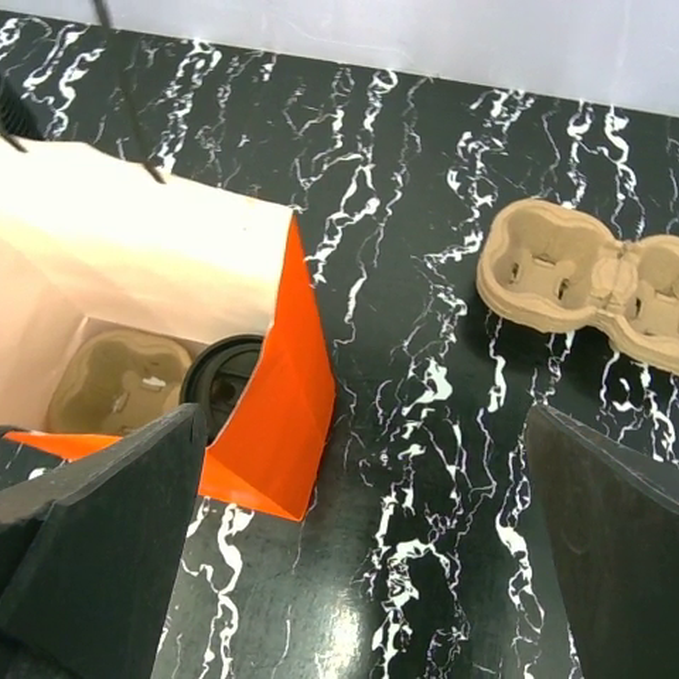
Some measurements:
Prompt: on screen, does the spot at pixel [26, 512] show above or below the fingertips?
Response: below

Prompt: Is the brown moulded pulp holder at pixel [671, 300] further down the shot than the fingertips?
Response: no

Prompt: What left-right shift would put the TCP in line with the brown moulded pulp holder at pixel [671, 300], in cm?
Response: right by 26.5 centimetres

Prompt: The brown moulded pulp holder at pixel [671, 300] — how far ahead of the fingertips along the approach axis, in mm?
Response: around 257 millimetres

